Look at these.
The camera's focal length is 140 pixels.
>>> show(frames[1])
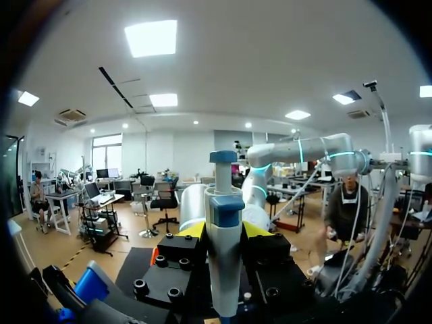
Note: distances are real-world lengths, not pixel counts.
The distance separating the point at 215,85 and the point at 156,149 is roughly 3.36 meters.
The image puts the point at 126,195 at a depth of 4.21 meters.
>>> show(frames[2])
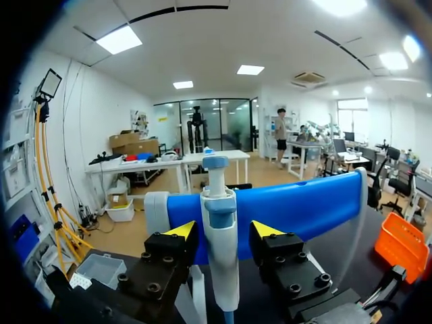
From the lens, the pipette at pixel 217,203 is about 0.08 meters away.
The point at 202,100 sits 5.26 meters from the camera.
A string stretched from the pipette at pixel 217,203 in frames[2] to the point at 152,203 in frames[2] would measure 0.06 meters.
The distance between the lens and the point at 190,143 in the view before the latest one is 5.10 meters.
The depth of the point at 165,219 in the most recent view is 0.10 meters.
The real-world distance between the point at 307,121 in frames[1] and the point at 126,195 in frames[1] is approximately 7.00 meters.
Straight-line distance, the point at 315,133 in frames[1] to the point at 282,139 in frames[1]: 1.68 meters.
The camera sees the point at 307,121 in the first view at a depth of 4.34 meters.
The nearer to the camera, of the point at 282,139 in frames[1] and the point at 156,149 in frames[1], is the point at 156,149 in frames[1].
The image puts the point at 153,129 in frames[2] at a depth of 5.05 meters.
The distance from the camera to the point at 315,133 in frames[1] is 5.35 meters.
